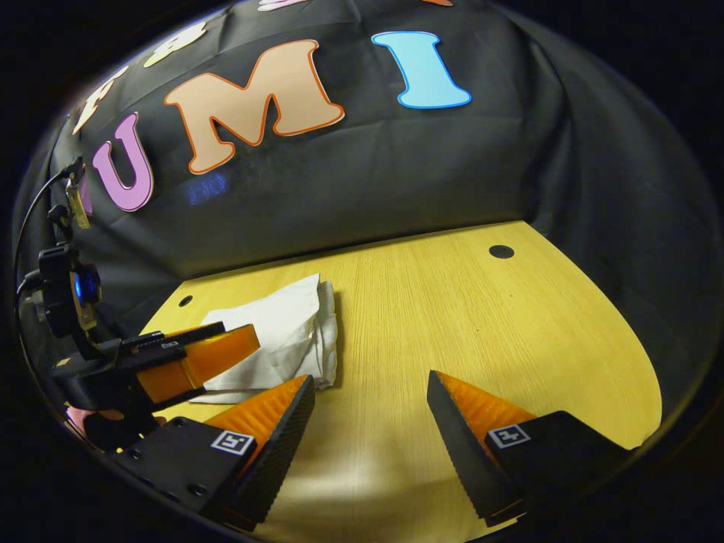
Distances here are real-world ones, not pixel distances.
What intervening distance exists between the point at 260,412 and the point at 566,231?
0.827 meters

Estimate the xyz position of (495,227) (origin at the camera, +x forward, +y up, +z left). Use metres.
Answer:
(0.555, 0.133, -0.345)

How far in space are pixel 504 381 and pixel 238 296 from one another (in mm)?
594

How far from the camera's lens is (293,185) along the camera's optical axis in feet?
1.596

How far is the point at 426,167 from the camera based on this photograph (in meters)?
0.463

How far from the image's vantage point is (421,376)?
11.02 inches

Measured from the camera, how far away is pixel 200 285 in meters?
0.661

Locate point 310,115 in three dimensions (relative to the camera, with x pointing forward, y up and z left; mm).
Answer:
(391, 361, 106)

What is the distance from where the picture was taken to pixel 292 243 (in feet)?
1.925

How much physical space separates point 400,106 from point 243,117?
323 millimetres

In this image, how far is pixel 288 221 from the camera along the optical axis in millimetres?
543

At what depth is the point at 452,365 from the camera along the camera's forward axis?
0.282 metres

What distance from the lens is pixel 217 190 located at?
18.29 inches

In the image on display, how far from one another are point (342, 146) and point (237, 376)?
1.671 ft

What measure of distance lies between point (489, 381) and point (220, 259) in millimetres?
692

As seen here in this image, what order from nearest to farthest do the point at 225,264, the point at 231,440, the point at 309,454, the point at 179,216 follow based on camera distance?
the point at 231,440 → the point at 309,454 → the point at 179,216 → the point at 225,264

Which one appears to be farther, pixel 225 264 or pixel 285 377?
pixel 225 264

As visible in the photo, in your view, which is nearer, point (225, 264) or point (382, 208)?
point (382, 208)

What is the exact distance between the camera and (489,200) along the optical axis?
1.670 ft

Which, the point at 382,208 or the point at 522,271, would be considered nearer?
the point at 522,271

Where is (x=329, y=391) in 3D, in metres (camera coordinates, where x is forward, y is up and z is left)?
(0.290, -0.183, 0.045)

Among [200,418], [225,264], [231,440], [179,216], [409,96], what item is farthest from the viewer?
[225,264]

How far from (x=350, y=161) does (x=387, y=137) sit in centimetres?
9.7
